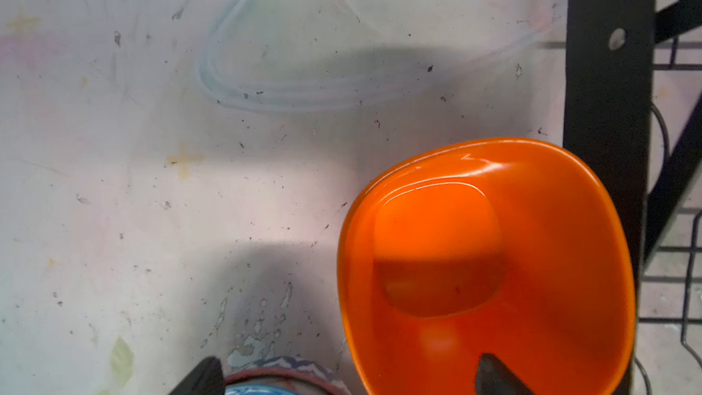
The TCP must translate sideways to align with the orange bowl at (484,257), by 8.6 cm right.
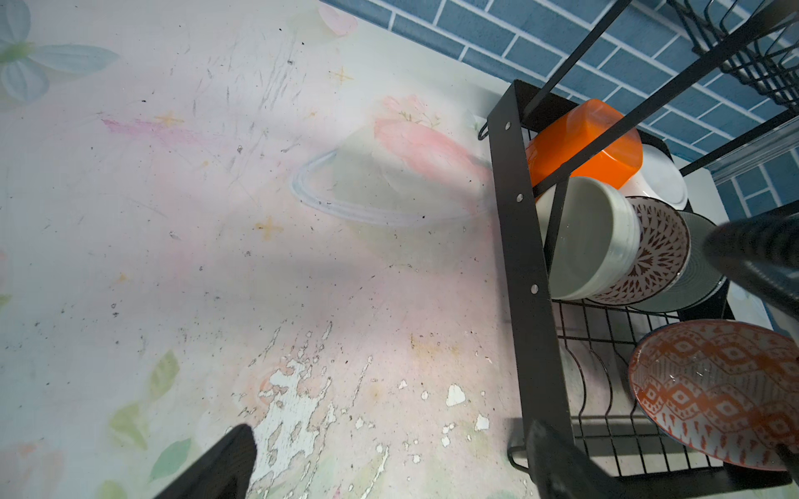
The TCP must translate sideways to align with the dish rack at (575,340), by 22.0 cm right.
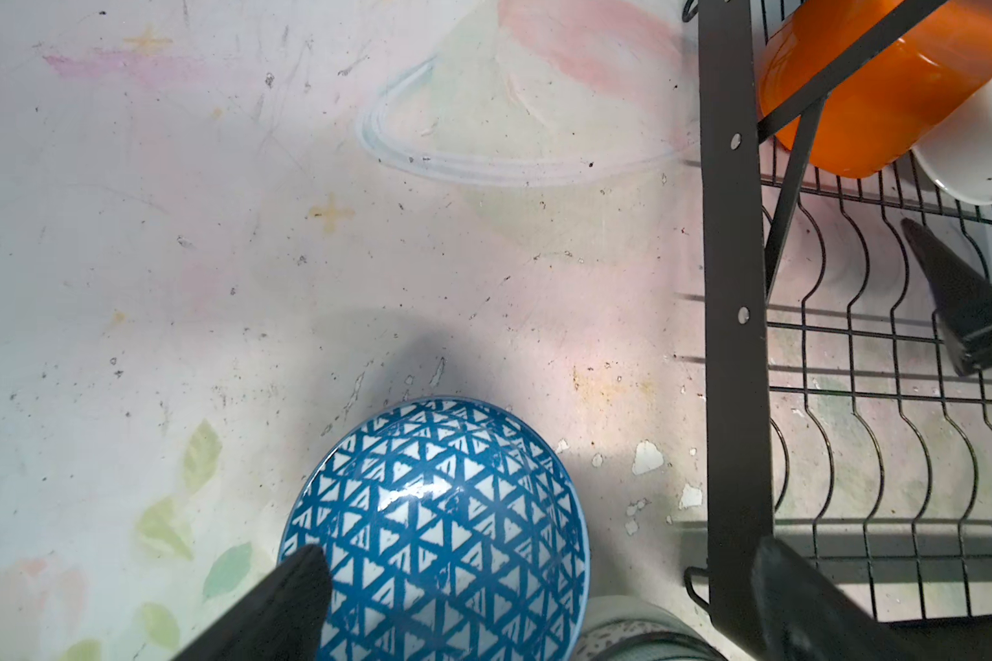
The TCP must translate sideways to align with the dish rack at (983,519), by 30.5 cm right.
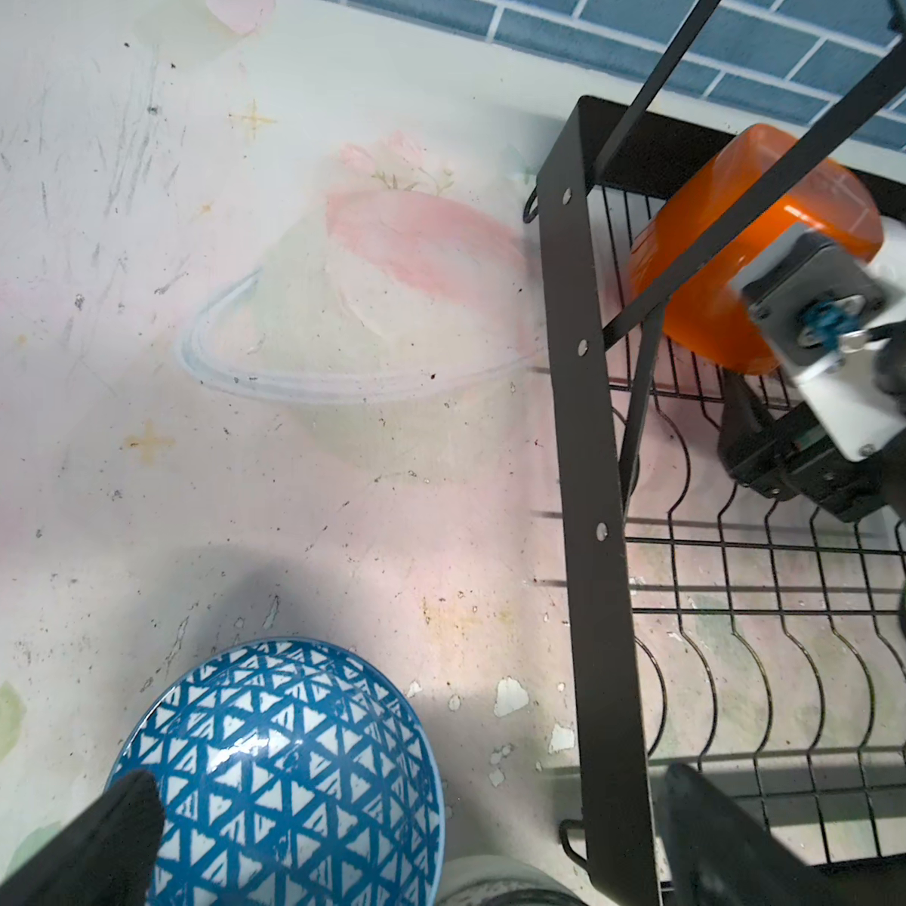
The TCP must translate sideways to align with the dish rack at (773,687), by 22.1 cm right.
